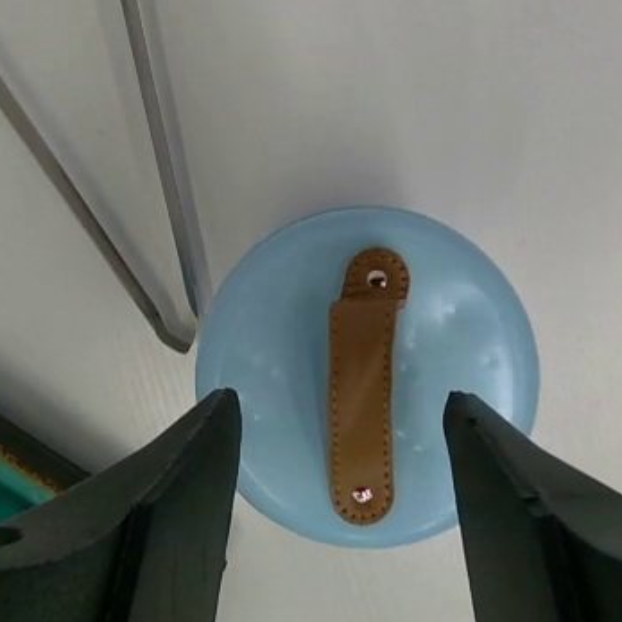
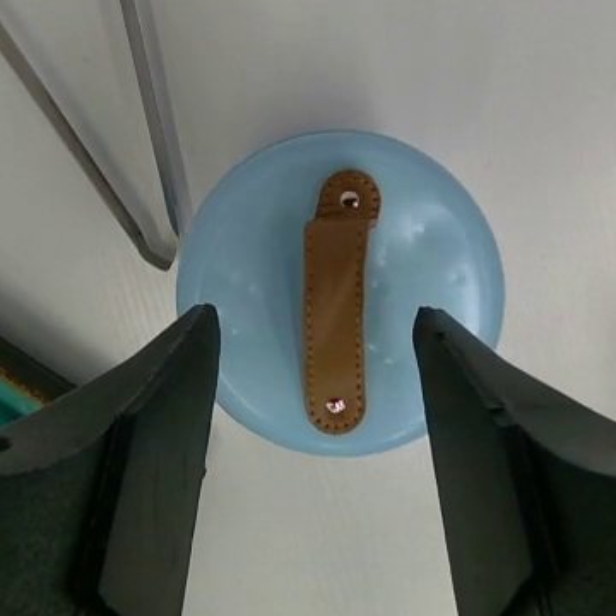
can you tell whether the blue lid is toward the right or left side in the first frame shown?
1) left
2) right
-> 2) right
